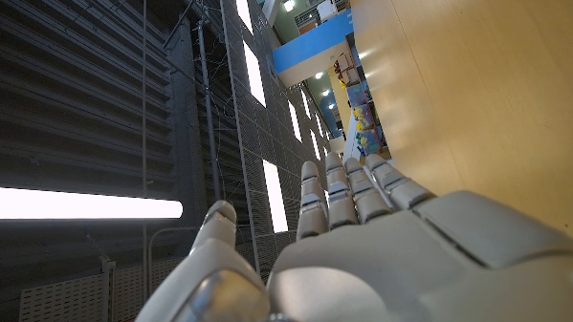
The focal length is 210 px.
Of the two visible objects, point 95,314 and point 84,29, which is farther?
point 84,29

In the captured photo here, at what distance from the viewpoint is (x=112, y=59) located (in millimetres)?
2305

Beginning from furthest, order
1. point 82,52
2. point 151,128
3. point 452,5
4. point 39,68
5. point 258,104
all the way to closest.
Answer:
point 258,104 → point 151,128 → point 82,52 → point 39,68 → point 452,5

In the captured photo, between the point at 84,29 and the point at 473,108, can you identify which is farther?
the point at 84,29

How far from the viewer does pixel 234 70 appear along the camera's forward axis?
314.6 centimetres

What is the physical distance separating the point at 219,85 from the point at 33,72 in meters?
2.22

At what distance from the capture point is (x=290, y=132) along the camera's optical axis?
432.5 cm

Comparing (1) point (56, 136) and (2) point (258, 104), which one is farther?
(2) point (258, 104)

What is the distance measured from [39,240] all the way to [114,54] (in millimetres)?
1904

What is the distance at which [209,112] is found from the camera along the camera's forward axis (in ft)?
10.54

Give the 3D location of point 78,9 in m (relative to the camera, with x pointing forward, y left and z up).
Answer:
(2.176, 2.102, 1.409)

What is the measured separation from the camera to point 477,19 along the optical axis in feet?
0.95

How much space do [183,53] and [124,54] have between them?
937mm

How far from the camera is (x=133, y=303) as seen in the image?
1.51 m

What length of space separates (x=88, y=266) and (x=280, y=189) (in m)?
2.57

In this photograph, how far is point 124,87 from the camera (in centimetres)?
229.9

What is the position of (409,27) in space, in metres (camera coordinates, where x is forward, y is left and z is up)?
(0.507, -0.284, 0.283)

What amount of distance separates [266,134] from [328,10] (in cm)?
408.5

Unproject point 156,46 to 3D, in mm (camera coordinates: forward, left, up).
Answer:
(3053, 1853, 1494)

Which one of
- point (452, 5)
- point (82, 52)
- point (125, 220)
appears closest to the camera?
point (452, 5)

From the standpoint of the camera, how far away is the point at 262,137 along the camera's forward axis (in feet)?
11.49

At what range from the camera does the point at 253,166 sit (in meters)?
3.09

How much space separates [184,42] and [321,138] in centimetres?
311.4
